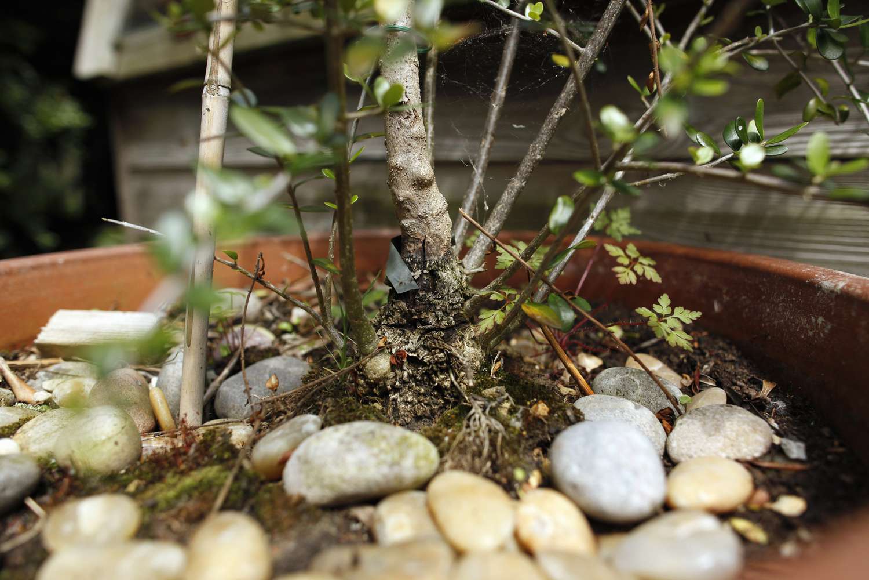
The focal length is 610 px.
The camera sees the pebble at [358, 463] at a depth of 22.1 cm.
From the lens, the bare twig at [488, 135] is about 33.8 cm away.
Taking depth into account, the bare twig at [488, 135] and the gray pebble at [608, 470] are 19.4 cm apart.
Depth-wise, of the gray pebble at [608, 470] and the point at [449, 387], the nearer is the gray pebble at [608, 470].
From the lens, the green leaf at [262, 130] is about 17.8 cm away.
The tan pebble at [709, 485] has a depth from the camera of 22.2 cm.
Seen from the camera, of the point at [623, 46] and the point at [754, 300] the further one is the point at [623, 46].
